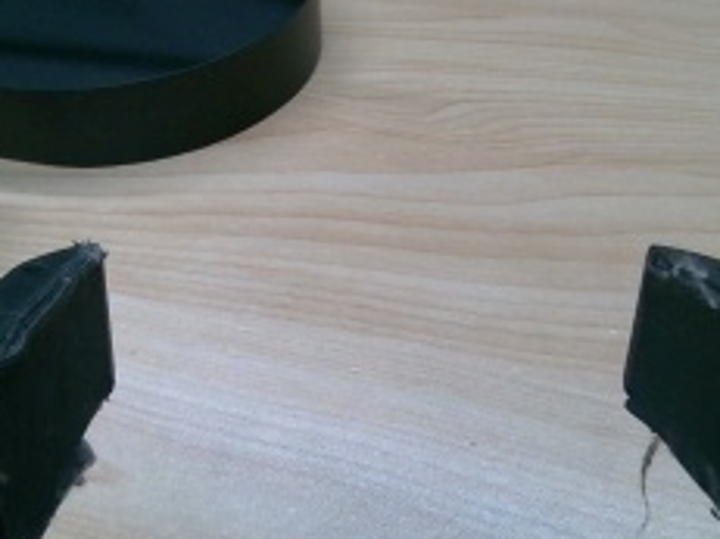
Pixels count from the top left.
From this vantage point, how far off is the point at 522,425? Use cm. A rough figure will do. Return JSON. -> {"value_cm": 16}
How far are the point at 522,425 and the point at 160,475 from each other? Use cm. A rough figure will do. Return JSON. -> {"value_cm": 8}
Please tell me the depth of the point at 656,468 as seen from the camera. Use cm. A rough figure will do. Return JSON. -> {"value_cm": 15}
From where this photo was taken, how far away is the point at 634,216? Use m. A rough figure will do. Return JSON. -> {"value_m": 0.20}
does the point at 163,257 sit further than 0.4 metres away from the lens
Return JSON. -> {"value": false}
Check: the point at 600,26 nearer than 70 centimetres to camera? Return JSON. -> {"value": true}
